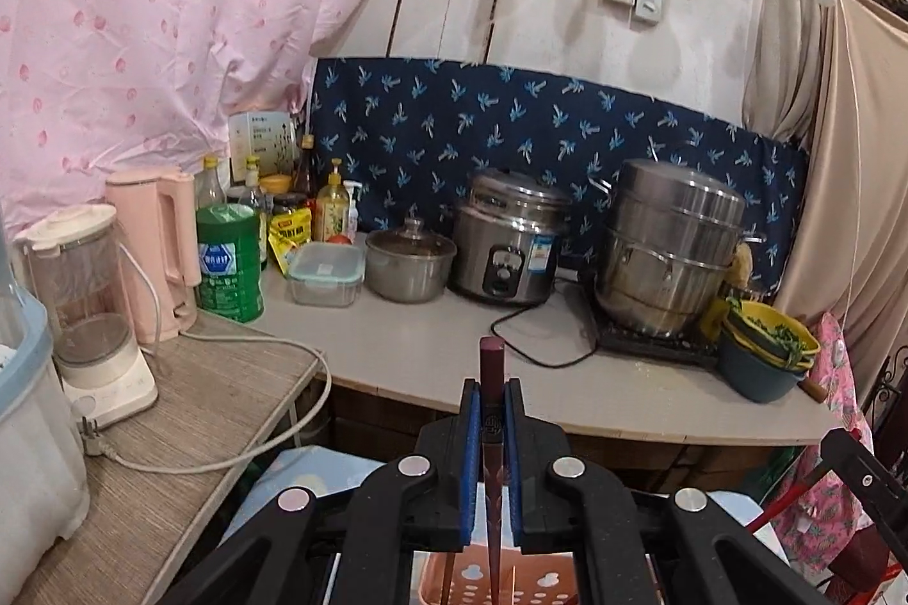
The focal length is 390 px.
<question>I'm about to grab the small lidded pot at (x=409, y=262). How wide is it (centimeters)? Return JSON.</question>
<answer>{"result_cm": 17.4}</answer>
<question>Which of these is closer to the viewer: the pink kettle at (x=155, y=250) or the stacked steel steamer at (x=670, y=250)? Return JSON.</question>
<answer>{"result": "pink kettle"}</answer>
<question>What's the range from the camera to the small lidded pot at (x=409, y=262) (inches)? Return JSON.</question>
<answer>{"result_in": 29.0}</answer>
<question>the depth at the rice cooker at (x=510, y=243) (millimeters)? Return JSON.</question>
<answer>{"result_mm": 763}</answer>
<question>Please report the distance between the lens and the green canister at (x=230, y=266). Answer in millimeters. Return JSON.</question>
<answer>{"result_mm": 520}</answer>
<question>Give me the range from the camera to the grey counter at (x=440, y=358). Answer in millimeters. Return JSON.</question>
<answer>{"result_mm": 624}</answer>
